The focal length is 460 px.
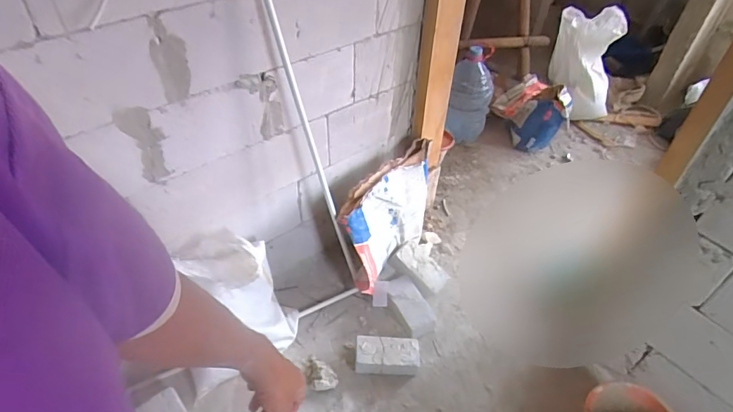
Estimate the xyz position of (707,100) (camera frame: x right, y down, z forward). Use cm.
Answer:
(60.3, -18.6, 81.4)

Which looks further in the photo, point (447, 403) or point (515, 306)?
point (515, 306)

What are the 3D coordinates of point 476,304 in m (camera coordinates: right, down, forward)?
(0.358, 0.322, 1.497)

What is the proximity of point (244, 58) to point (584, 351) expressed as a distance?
1183 millimetres

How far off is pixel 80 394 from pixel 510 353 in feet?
4.488

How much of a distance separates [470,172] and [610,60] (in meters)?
0.812

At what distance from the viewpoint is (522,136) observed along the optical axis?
6.115ft

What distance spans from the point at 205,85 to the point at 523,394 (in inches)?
45.53

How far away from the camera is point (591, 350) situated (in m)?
1.280

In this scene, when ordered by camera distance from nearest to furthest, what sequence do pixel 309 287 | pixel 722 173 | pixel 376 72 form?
pixel 722 173, pixel 376 72, pixel 309 287

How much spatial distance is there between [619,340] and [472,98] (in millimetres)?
958

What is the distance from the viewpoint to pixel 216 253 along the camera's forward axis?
1197 mm

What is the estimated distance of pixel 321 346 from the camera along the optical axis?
1394 millimetres

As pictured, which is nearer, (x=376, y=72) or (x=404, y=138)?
(x=376, y=72)

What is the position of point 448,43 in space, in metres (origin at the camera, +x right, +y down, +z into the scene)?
(0.225, -0.446, 1.266)

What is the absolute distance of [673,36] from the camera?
1.693m

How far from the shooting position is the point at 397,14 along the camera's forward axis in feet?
3.664

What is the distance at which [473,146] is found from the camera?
1.925 m

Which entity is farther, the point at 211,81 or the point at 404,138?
the point at 404,138

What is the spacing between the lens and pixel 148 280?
30.2 cm

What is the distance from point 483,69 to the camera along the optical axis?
1.682 m

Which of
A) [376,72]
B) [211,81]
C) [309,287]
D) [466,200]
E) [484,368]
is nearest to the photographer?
[211,81]

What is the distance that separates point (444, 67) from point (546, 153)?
0.750 metres
